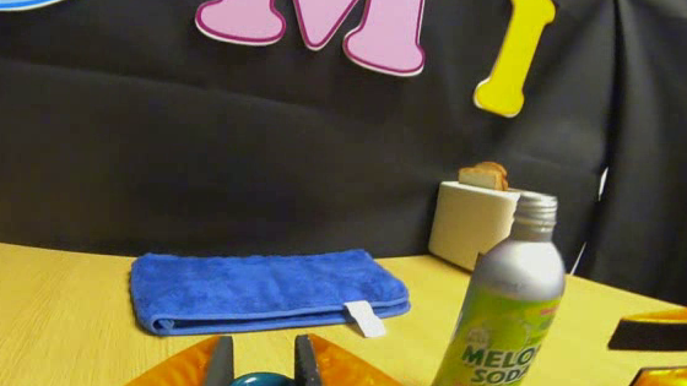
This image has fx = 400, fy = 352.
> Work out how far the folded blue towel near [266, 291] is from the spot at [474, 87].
Approximately 52.2 cm
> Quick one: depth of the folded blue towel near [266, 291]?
Approximately 38.8 cm
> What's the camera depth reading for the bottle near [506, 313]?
Approximately 20.1 cm
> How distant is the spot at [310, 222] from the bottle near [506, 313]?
Approximately 42.1 cm
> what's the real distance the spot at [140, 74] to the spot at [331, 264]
Approximately 36.4 cm
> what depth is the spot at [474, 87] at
Approximately 65.8 cm
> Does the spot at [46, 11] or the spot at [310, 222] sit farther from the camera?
The spot at [310, 222]
